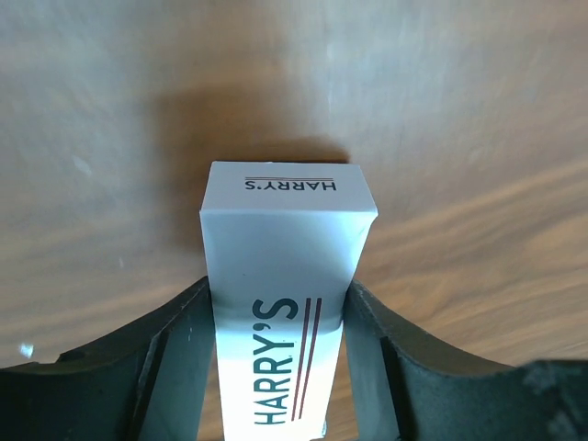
Of point (307,139) and point (299,392), which is a longer way from the camera? point (299,392)
Compare the depth of point (83,330) and point (288,295). Which is farther? point (83,330)
Point (488,356) or point (293,207), farther from camera? point (488,356)
